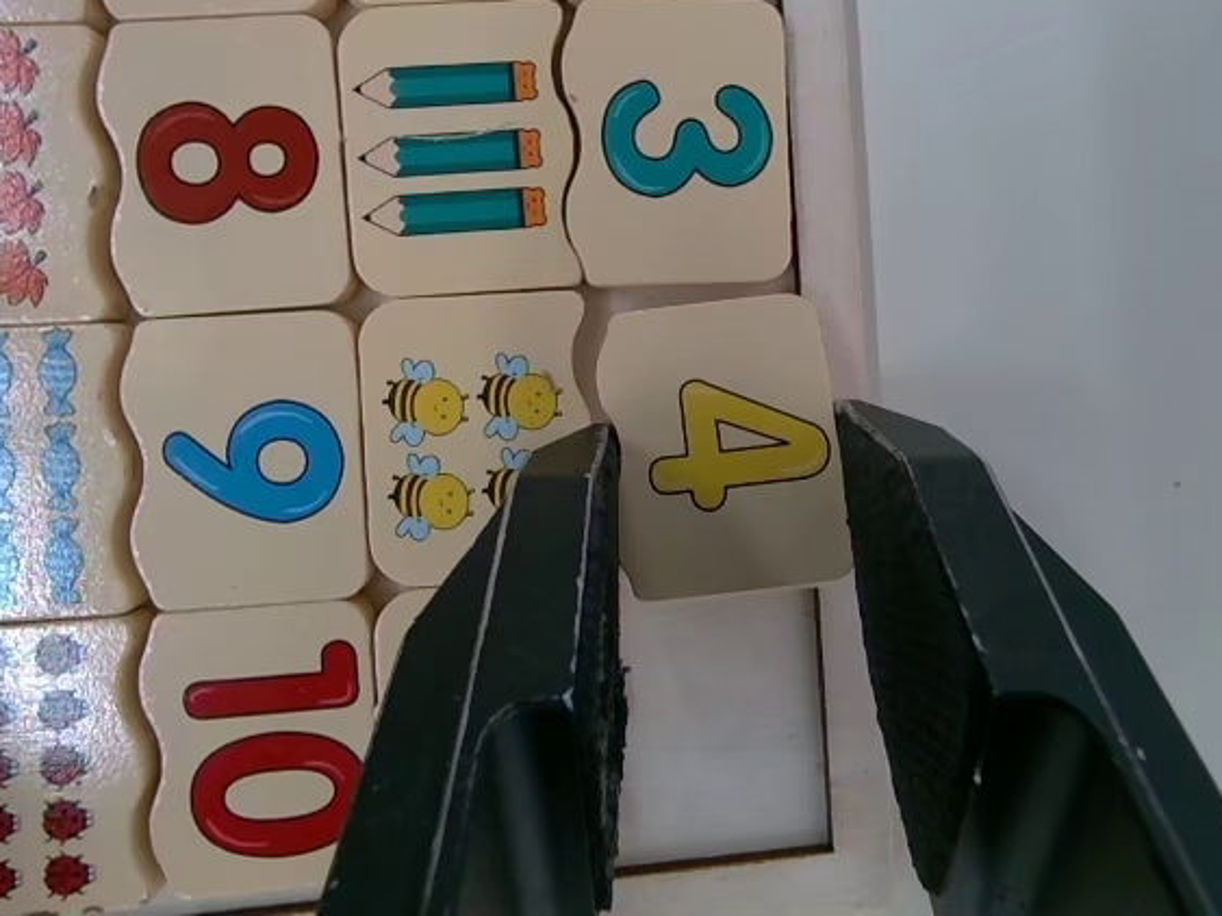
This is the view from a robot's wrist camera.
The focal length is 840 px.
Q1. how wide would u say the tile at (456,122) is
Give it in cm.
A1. 2.8 centimetres

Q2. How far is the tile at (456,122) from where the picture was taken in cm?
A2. 10.3 centimetres

